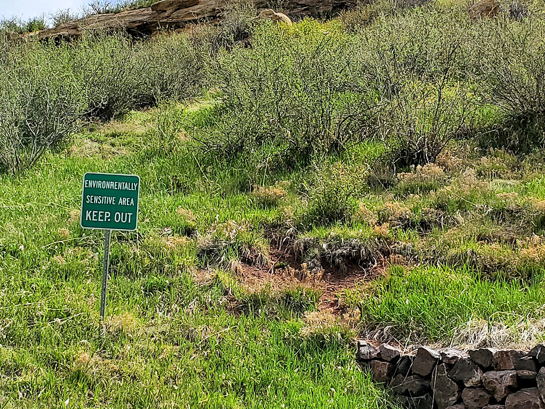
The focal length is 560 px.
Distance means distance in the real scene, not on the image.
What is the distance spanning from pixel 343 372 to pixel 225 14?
17.3 m

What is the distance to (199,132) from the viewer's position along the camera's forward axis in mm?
9548

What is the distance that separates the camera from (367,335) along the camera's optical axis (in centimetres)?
485

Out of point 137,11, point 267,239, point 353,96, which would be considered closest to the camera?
point 267,239

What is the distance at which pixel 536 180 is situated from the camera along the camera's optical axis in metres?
6.74

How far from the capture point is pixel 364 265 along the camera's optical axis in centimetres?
579

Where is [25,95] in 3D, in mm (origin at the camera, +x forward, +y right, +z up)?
(10280, -4798, 2119)

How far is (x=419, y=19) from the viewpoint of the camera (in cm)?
1052

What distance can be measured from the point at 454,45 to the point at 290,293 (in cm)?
597

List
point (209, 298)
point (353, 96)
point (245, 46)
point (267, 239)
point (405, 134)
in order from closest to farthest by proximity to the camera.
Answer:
point (209, 298) < point (267, 239) < point (405, 134) < point (353, 96) < point (245, 46)

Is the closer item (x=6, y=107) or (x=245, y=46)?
(x=6, y=107)

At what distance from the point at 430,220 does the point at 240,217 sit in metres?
2.12

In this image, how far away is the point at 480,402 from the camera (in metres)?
4.24

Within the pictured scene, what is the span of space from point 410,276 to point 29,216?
435 cm

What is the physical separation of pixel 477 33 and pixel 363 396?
7646mm

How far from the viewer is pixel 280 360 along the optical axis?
4.63 meters

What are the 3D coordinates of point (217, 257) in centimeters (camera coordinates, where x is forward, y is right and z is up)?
(595, -59, -56)

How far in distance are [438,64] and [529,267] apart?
5054 mm

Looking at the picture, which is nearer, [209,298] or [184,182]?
[209,298]

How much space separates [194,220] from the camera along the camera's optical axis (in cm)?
655

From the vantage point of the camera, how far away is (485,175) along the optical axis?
7.16 metres

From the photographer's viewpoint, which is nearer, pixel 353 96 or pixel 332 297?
pixel 332 297

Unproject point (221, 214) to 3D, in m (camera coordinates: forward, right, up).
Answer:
(6.78, -0.63, -0.12)
